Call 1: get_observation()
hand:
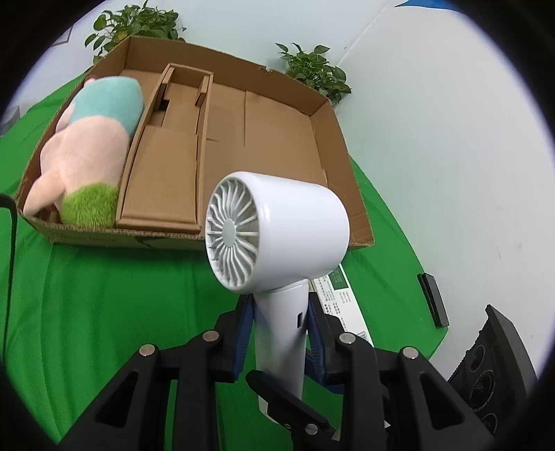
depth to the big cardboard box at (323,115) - 17 in
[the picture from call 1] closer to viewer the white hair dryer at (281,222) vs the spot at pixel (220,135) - the white hair dryer at (281,222)
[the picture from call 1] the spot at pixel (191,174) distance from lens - 8 in
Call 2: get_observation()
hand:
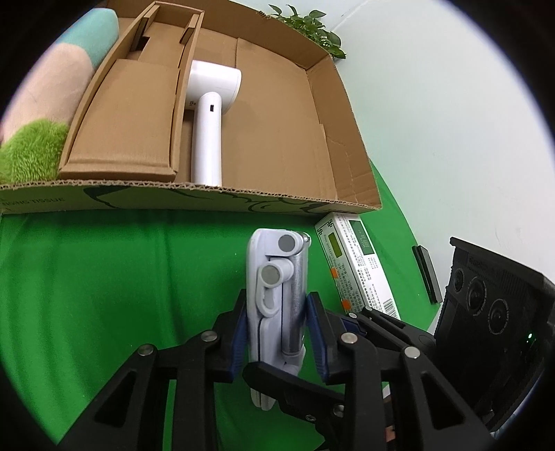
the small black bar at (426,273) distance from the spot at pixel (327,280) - 15 in
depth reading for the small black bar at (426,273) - 18 in
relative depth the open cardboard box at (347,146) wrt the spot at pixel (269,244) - 8 in
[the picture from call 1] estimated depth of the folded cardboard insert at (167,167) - 7 in
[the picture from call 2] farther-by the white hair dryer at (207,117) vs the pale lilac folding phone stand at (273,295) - 2 in
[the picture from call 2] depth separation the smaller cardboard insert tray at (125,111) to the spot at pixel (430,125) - 15 in
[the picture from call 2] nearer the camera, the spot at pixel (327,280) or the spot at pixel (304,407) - the spot at pixel (304,407)
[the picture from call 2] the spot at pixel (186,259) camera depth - 6 in
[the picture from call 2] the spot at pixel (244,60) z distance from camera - 10 in
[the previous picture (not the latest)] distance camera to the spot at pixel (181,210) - 7 in
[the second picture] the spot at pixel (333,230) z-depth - 10 in
